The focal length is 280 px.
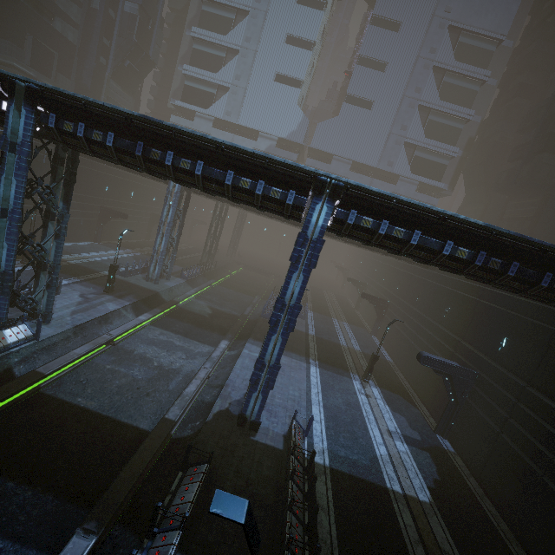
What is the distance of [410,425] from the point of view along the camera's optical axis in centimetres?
1828

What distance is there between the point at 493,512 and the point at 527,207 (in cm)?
4010

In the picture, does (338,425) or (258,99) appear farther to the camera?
(258,99)

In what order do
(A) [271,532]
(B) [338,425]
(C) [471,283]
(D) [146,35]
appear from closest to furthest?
(A) [271,532]
(B) [338,425]
(C) [471,283]
(D) [146,35]

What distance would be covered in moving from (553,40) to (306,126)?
3884cm

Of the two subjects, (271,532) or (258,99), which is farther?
(258,99)

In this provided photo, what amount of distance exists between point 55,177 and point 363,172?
4799 cm

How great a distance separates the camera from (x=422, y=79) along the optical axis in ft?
149

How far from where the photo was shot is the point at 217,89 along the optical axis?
4912 cm

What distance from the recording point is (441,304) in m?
24.0

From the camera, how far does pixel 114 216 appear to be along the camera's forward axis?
36219mm

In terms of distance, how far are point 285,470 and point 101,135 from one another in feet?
53.0

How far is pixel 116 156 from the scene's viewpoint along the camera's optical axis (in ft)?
40.0

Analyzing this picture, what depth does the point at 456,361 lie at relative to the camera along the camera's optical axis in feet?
64.0

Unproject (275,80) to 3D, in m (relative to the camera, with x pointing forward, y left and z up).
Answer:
(47.81, 0.37, 33.99)

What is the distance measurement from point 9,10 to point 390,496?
198 ft

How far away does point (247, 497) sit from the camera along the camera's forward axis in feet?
33.5

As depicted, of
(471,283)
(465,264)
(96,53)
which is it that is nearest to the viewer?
(465,264)

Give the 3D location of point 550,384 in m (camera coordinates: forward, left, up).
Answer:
(13.05, -12.83, -5.04)

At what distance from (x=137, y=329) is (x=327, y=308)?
28216 mm

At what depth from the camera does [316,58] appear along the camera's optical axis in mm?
53438

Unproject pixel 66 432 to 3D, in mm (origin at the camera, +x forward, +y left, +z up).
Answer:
(11586, 8816, -6463)

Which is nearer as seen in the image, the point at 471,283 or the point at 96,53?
the point at 471,283
